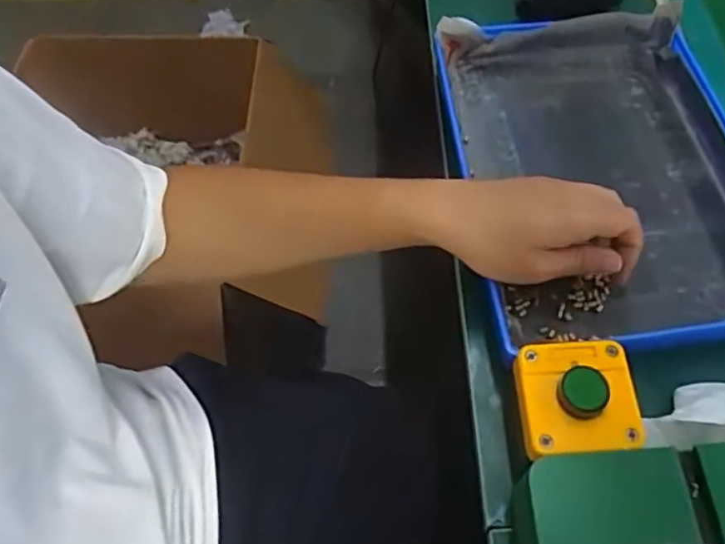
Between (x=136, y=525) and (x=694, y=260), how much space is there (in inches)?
17.41

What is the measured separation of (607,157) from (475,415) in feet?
0.83

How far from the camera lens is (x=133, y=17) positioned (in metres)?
1.74

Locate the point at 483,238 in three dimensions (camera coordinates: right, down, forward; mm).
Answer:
(80, -22, 400)

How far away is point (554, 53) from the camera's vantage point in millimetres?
572

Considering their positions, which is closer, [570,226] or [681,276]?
[570,226]

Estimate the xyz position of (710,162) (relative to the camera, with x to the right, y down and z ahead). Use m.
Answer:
(0.303, -0.094, 0.504)

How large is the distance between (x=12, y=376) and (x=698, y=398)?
408mm

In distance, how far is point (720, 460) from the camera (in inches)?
13.31

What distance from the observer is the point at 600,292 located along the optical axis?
452 mm

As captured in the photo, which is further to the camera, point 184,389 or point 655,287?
point 184,389

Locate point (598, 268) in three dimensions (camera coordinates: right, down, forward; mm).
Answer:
(159, -2, 403)

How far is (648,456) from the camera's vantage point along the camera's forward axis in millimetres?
343

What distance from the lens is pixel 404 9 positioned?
66.05 inches

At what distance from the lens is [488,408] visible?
17.17 inches

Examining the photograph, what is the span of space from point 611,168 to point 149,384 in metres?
0.45

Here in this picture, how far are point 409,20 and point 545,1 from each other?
3.719 ft

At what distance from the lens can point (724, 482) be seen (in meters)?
0.34

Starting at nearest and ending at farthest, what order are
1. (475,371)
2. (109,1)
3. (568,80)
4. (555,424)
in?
1. (555,424)
2. (475,371)
3. (568,80)
4. (109,1)

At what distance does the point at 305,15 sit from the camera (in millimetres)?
1937

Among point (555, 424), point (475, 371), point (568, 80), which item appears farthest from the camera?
point (568, 80)

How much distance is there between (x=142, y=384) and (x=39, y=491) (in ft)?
0.66
